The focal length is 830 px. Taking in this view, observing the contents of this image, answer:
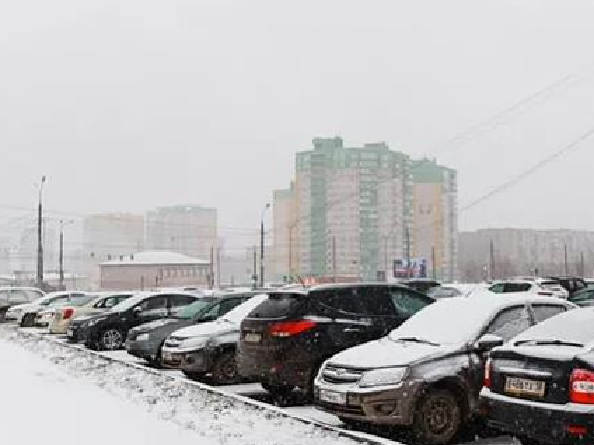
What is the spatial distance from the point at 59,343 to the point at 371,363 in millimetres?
15546

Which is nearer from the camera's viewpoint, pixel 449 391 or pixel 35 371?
pixel 449 391

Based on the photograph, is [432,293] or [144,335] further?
[432,293]

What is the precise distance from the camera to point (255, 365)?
450 inches

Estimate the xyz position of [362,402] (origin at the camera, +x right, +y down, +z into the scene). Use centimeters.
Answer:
(69, 190, 872)

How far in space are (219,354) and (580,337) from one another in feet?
27.0

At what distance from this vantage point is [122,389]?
1361 cm

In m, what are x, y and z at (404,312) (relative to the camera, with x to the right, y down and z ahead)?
(1.52, 1.28, 11.69)

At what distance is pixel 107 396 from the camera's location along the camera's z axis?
42.6 ft

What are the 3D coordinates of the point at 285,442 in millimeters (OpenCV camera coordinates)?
(-119, 2299, 8680)

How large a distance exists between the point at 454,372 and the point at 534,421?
1891 millimetres

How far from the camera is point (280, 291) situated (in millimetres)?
11805

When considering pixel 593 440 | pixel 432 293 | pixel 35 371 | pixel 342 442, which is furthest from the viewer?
pixel 432 293

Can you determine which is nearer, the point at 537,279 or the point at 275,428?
the point at 275,428

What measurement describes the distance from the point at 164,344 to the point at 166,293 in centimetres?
706

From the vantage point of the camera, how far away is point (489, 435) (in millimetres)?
9131

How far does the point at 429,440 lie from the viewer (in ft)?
28.2

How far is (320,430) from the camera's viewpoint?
9.03 metres

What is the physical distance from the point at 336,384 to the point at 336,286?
2.56 m

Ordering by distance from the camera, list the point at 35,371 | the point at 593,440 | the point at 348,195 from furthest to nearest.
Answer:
the point at 348,195, the point at 35,371, the point at 593,440

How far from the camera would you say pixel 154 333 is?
1714cm

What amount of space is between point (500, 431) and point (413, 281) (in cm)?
1561

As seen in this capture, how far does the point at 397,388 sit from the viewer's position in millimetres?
8575
